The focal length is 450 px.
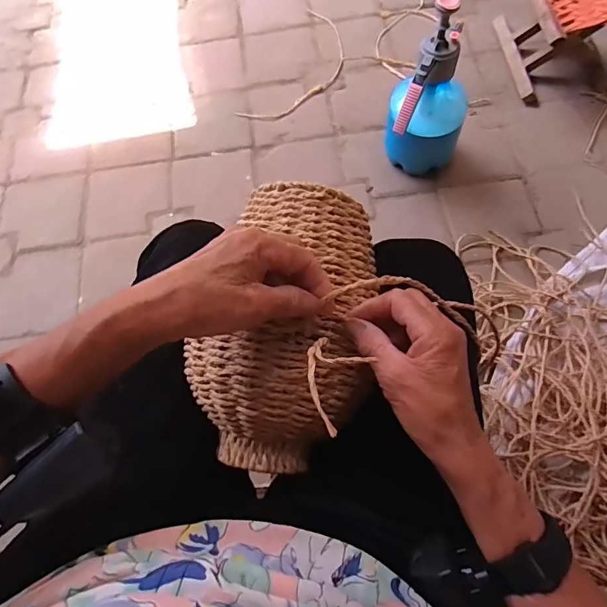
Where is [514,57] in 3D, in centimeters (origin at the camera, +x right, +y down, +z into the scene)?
(55.0, -64.2, 114.5)

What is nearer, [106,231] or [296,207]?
[296,207]

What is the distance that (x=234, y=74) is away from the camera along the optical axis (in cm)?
121.5

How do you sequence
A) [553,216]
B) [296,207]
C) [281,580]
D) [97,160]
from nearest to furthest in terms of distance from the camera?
[281,580]
[296,207]
[553,216]
[97,160]

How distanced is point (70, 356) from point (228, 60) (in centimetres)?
121.0

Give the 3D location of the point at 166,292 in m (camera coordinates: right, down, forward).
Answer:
(-0.079, -0.006, 0.260)

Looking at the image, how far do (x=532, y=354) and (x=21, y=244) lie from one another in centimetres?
111.2

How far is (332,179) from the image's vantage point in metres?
1.035

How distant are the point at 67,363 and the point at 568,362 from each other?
84.6 centimetres

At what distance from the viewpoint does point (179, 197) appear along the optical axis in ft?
3.454

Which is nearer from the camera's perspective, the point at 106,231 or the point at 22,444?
the point at 22,444

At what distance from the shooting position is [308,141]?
1101 mm

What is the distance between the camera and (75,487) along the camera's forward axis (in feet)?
0.856

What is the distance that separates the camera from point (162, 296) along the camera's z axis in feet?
0.849

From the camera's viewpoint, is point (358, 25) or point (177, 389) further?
point (358, 25)

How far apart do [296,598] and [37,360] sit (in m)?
0.192

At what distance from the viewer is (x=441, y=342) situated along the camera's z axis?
0.970ft

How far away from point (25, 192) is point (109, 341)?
1.053 meters

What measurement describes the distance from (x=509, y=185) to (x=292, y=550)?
3.247ft

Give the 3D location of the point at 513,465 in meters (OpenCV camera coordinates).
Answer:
(0.360, 0.277, 0.756)

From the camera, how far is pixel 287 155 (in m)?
1.085

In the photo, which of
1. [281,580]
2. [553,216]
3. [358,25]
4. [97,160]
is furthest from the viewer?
[358,25]

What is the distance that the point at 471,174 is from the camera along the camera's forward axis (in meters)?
1.038
